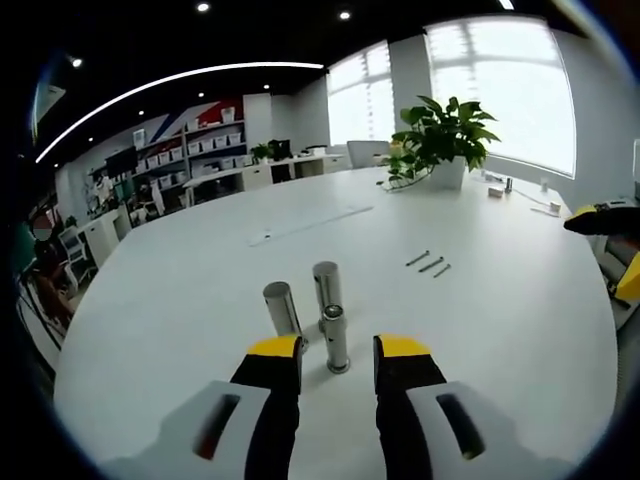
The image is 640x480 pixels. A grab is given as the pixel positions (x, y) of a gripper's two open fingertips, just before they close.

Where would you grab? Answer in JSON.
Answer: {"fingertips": [[293, 347], [375, 332]]}

